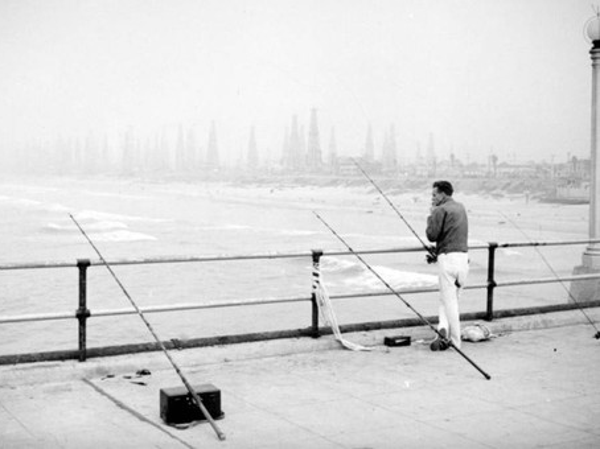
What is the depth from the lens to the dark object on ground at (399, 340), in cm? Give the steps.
Edge pixels: (383, 342), (411, 340)
Physical size across the line of sight ≈ 29.3 cm
Size in pixels = √((411 - 383)² + (342 - 340)²) = 28 px
Focal length ≈ 770 px
Distance = focal length · physical size / size in pixels = 770 · 29.3 / 28 = 805.8 cm
